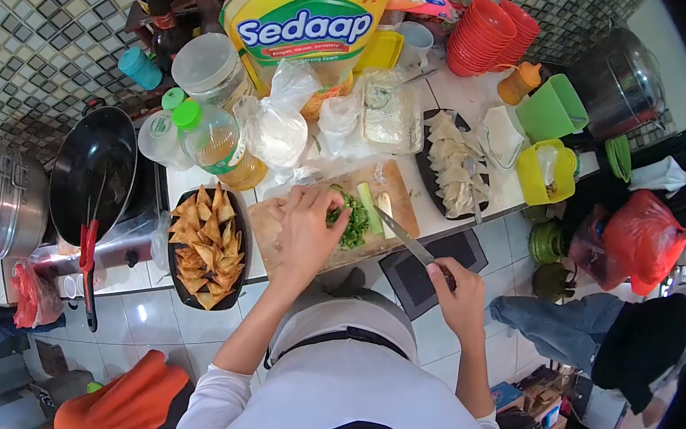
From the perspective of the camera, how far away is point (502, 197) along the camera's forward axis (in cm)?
50.8

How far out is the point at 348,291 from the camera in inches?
50.54

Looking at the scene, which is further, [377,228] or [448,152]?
[448,152]

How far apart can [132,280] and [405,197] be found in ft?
2.438

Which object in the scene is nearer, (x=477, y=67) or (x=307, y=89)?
(x=307, y=89)

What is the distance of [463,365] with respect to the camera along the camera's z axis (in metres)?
0.321

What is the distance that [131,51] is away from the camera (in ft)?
0.931

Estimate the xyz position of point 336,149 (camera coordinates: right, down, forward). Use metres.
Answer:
(-0.011, -0.116, 0.480)

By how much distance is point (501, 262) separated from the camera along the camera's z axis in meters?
1.485

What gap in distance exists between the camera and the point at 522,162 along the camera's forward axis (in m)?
0.490

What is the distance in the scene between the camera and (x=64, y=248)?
0.469m

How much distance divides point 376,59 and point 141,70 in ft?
1.413

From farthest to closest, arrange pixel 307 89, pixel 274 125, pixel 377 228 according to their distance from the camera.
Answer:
pixel 377 228 → pixel 274 125 → pixel 307 89

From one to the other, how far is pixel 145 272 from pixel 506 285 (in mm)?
1828

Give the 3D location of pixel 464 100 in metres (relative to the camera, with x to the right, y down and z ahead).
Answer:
(0.288, -0.255, 0.539)

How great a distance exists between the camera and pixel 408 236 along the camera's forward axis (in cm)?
37.0

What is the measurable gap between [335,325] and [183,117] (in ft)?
1.223

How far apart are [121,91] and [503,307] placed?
200.4 centimetres

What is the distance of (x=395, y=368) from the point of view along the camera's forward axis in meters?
0.280

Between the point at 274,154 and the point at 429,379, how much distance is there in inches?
14.65

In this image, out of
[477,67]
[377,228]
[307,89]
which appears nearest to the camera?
[307,89]

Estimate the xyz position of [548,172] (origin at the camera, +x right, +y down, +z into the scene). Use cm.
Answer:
(43.3, -8.1, 43.8)
